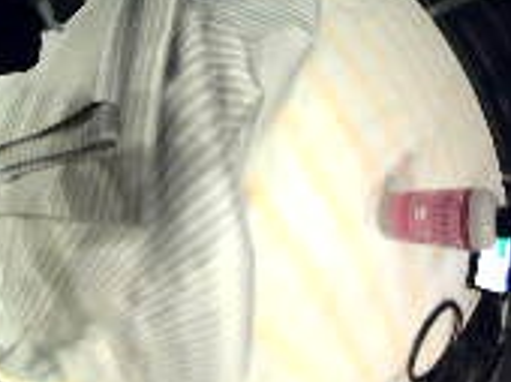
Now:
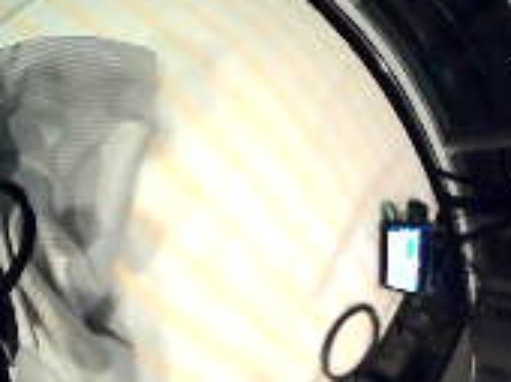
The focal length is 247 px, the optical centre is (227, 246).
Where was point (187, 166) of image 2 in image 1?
[341, 111]
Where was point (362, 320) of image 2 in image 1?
[447, 318]
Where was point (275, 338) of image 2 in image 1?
[386, 318]
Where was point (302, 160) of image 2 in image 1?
[425, 142]
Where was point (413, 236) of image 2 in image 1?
[500, 238]
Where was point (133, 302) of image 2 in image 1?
[267, 241]
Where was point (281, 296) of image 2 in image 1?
[401, 270]
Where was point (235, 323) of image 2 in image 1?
[361, 291]
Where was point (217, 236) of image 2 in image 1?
[362, 188]
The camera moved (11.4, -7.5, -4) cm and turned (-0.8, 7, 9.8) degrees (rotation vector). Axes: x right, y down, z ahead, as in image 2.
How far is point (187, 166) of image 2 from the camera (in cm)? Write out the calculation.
In image 1: (341, 111)
Lens distortion: too large to triangulate
Depth by eye ≈ 27.2 cm
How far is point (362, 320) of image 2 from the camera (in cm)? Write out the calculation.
In image 1: (447, 318)
Lens distortion: too large to triangulate
Depth by eye ≈ 39.0 cm
